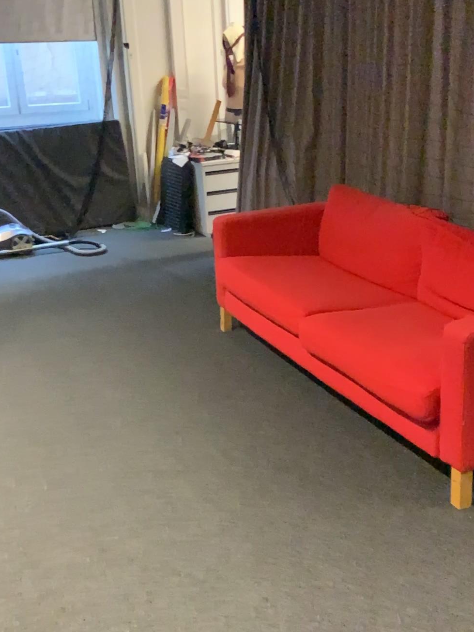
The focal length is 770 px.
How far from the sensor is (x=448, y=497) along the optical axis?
2.53 m

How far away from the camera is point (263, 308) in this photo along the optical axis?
365cm

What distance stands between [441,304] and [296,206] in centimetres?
138

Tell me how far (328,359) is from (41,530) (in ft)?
4.16

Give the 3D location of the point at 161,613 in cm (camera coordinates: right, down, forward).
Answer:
(-21, 83, 216)

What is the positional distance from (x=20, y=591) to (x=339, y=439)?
1321 mm

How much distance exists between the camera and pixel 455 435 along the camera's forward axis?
8.03ft

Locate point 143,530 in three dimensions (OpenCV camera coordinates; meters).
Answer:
(-0.30, 0.70, 2.54)

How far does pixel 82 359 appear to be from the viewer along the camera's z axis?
396 centimetres

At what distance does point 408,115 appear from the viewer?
411 cm

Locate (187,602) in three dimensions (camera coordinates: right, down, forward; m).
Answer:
(-0.14, 0.81, 2.20)

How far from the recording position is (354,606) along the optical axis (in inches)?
84.3

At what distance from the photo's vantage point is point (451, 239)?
3.32 m

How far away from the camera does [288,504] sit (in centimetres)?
264

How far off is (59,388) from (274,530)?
1514 millimetres

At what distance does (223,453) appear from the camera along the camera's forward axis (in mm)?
2989
